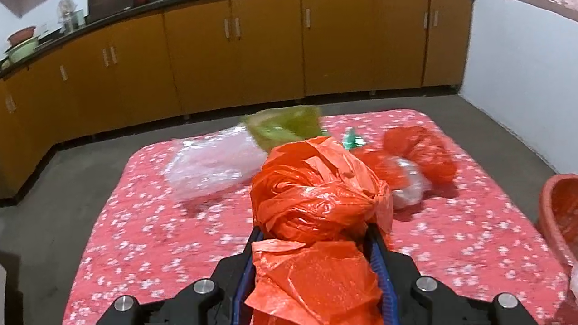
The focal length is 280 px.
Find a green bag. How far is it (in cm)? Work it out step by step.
Position in the image: (273, 128)
Edge pixels: (251, 135), (320, 113)
Size in pixels = √((320 - 251)² + (135 - 113)²) = 72 px
Real size ≈ 6.9 cm
Distance from the camera = focal length · real size / size in pixels = 280 · 6.9 / 72 = 26.8 cm
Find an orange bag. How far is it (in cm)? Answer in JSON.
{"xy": [313, 299], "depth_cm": 6.8}
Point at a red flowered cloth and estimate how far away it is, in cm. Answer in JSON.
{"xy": [149, 246], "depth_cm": 26.0}
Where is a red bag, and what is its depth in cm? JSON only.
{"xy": [421, 146], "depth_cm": 31.3}
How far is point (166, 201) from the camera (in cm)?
31.8
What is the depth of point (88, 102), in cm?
128.8
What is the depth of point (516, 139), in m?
1.358
